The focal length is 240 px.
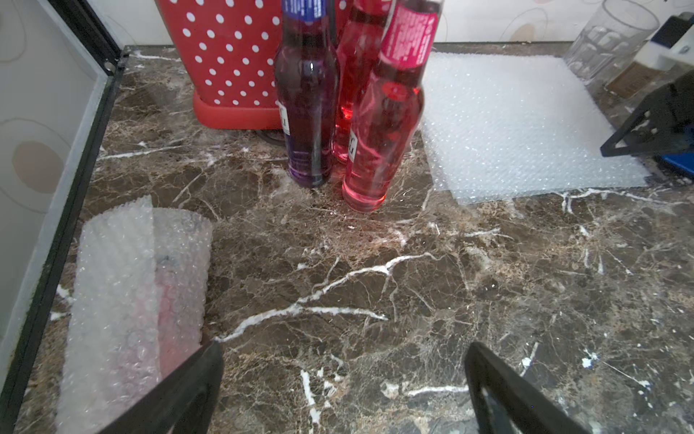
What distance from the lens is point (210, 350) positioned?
0.284 ft

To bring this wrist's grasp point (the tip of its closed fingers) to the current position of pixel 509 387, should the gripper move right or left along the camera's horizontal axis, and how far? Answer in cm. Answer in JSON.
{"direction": "right", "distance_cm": 4.9}

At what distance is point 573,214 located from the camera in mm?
314

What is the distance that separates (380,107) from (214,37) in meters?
0.174

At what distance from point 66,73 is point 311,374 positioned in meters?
0.493

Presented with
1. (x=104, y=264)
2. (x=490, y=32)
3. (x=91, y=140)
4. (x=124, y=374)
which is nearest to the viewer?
(x=124, y=374)

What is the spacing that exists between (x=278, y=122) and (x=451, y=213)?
241 millimetres

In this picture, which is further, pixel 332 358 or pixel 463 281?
pixel 463 281

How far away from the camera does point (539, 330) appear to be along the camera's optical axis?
0.250 m

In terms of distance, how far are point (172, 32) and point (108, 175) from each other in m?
0.175

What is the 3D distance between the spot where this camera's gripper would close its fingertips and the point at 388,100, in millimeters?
145

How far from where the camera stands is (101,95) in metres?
0.384

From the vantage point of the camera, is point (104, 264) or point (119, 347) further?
point (104, 264)

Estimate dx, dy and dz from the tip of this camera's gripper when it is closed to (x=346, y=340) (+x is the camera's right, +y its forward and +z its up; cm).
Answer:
(0.3, 13.6, -5.9)

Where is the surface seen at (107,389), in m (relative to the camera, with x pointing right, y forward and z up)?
(-0.149, 0.152, -0.102)

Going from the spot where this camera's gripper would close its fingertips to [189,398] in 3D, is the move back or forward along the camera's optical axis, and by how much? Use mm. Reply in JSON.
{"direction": "back", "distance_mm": 20}

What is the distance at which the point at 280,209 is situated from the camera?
0.281m

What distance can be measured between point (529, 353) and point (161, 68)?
1.886 ft

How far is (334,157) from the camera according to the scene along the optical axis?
0.314m

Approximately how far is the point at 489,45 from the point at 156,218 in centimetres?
60.8

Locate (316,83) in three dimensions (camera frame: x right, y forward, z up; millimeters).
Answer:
(-21, 183, 95)

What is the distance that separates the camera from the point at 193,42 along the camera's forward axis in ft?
0.735

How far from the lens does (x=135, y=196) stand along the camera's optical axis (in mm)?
272

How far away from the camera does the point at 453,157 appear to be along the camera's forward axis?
333mm

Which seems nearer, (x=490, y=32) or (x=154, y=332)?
(x=154, y=332)

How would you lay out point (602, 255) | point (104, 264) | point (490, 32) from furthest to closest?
point (490, 32) → point (602, 255) → point (104, 264)

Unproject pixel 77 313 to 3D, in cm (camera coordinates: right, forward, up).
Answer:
(-19.7, 17.9, -6.7)
